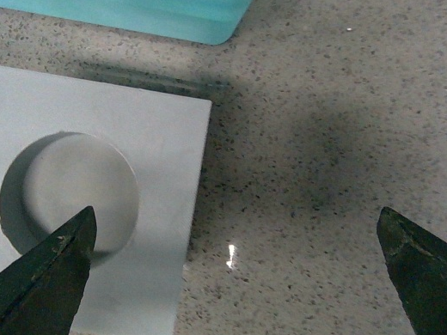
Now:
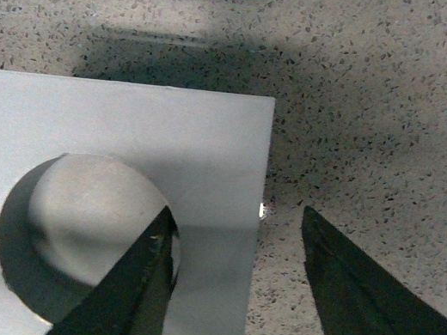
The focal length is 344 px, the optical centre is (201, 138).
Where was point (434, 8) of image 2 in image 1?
[346, 63]
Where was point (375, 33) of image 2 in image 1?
[303, 78]
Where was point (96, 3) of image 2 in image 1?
[90, 39]
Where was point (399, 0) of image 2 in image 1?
[321, 55]
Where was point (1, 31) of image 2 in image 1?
[8, 54]
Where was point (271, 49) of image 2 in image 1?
[225, 84]
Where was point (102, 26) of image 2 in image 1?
[93, 56]
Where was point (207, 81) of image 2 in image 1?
hidden
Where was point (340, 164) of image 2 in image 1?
[277, 178]
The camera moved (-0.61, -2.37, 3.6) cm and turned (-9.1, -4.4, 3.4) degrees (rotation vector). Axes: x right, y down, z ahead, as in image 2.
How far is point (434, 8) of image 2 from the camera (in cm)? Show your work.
Same point in image 1: (346, 63)
Lens distortion: small
Without the rotation = (346, 63) rotated by (9.1, 4.4, -3.4) degrees = (380, -11)
Disparity in x = 380 - 434 = -54 px
Pixels from centre = 380 - 201 = 179 px
Depth = (focal length * move right - pixels from centre * move ahead) / disparity = (344 * (-0.61) - 179 * 3.6) / (-54) = (-209.84 - 644.4) / (-54) = -854.24 / (-54) = 15.8 cm
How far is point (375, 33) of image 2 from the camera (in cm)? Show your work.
Same point in image 1: (303, 78)
Lens distortion: small
Without the rotation = (303, 78) rotated by (9.1, 4.4, -3.4) degrees = (332, 10)
Disparity in x = 332 - 375 = -43 px
Pixels from centre = 332 - 201 = 131 px
Depth = (focal length * move right - pixels from centre * move ahead) / disparity = (344 * (-0.61) - 131 * 3.6) / (-43) = (-209.84 - 471.6) / (-43) = -681.44 / (-43) = 15.8 cm
